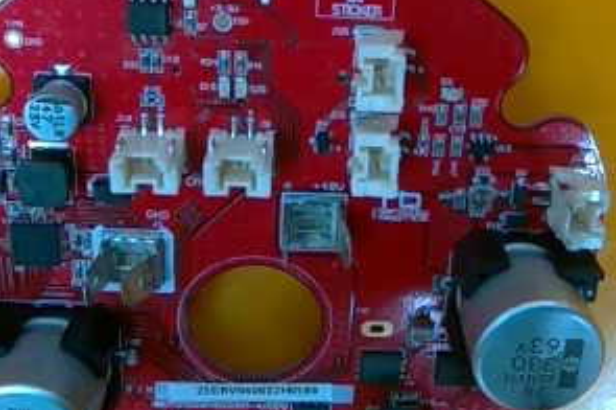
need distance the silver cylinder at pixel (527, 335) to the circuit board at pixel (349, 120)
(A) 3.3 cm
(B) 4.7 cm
(A) 3.3 cm
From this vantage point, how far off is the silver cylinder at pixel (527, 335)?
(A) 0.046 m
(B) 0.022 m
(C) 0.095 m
(C) 0.095 m
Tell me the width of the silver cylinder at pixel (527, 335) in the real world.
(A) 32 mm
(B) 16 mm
(B) 16 mm
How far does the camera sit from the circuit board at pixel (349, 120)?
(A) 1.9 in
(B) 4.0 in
(B) 4.0 in
